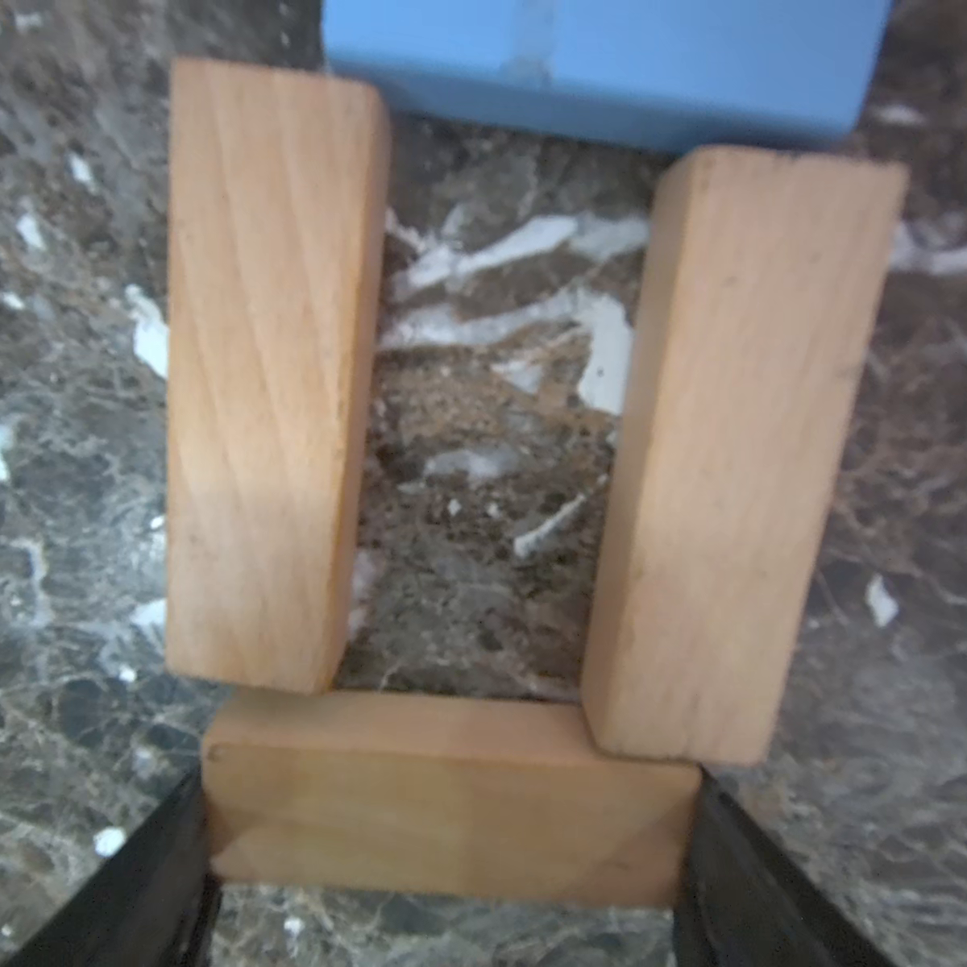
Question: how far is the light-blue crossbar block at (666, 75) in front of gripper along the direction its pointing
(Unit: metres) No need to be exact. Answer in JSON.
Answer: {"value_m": 0.01}

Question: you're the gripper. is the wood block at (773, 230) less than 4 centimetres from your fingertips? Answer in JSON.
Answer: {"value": false}

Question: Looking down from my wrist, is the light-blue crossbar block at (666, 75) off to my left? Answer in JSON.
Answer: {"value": false}

